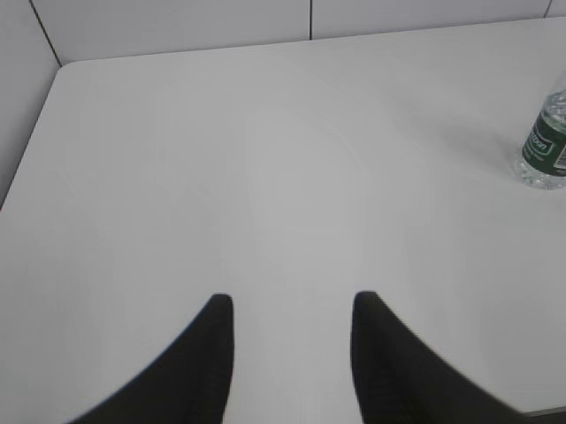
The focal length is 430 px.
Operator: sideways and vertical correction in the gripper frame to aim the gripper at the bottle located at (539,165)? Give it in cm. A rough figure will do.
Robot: Right 25 centimetres and down 5 centimetres
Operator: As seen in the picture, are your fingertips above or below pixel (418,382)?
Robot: Above
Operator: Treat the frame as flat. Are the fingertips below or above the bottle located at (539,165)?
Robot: Below
